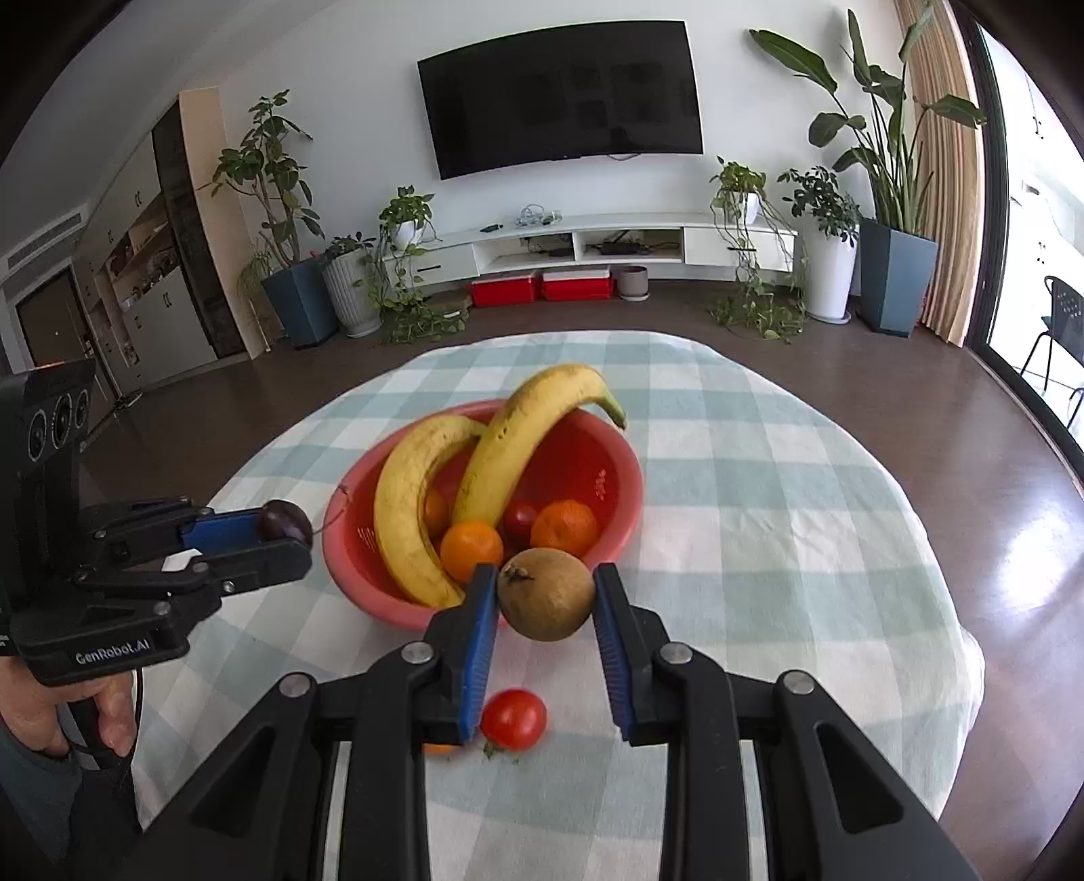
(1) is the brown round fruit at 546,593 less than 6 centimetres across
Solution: Yep
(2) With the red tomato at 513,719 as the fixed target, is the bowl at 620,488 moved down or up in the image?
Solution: down
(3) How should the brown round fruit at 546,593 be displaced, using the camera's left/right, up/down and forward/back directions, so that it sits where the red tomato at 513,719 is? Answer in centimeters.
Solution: left 1.4 / down 8.1 / forward 6.2
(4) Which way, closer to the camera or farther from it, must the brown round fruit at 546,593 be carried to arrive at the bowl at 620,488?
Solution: farther
